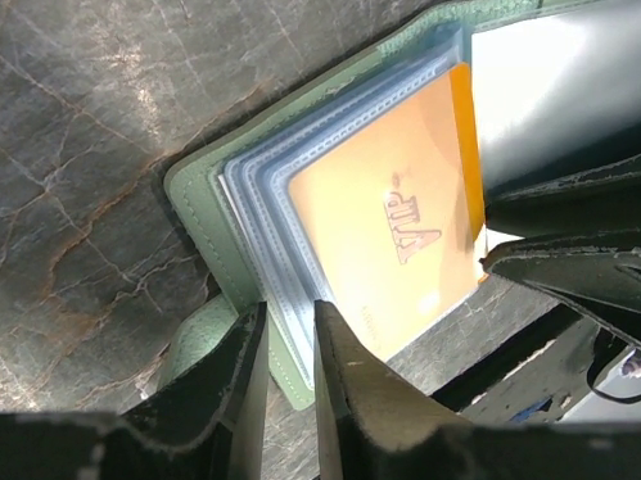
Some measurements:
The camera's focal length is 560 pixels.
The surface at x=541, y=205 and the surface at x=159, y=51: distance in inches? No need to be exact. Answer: 5
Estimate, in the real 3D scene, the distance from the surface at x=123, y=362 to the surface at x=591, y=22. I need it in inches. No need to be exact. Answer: 6
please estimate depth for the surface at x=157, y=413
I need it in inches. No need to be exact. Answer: 3
